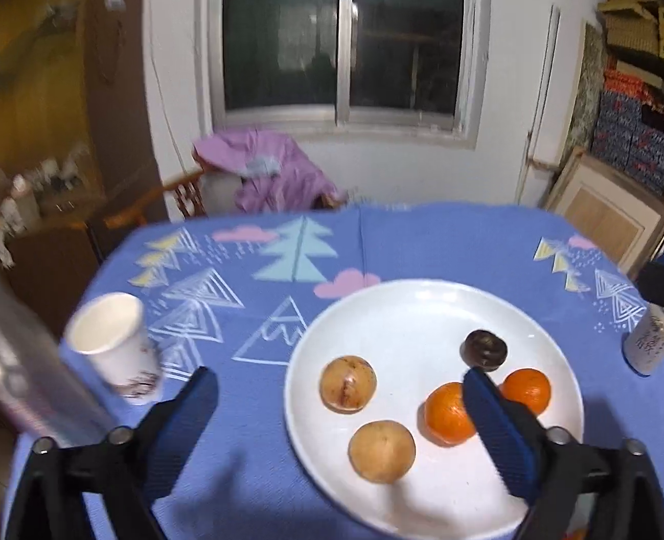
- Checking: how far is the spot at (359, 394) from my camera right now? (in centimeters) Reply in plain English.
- From the viewpoint of this photo, the spot at (359, 394) is 22.1 centimeters away.
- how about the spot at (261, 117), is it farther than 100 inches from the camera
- no
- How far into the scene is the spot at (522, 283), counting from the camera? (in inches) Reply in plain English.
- The estimated depth of the spot at (522, 283) from the camera is 14.9 inches.
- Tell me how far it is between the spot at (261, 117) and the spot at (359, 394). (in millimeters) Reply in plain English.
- Taking depth into account, the spot at (261, 117) and the spot at (359, 394) are 1323 millimeters apart.
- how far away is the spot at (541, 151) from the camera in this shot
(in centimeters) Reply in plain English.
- Along the camera's viewing axis, the spot at (541, 151) is 120.1 centimeters out.
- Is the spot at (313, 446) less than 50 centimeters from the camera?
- yes
